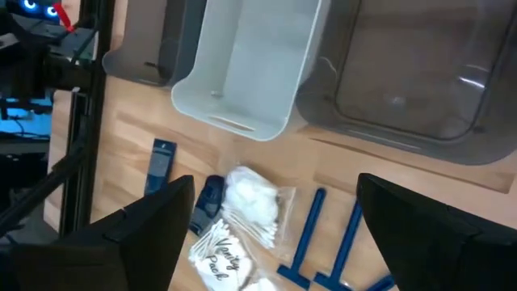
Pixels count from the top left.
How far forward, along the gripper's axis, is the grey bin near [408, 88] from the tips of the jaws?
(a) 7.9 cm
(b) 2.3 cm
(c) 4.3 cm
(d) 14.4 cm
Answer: d
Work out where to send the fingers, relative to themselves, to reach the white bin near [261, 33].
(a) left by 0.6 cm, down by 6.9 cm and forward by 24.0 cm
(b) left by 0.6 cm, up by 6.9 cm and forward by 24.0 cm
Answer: b
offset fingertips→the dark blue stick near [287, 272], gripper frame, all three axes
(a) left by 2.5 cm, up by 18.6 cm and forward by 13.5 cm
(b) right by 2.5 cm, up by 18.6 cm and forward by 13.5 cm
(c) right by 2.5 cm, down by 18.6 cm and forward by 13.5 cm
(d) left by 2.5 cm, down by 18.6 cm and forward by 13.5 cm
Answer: c
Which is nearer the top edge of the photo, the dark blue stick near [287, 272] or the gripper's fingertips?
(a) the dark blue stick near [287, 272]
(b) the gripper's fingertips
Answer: b
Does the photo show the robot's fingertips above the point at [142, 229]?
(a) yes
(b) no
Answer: a
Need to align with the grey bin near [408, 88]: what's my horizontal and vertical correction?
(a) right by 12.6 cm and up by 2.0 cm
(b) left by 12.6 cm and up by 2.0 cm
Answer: a
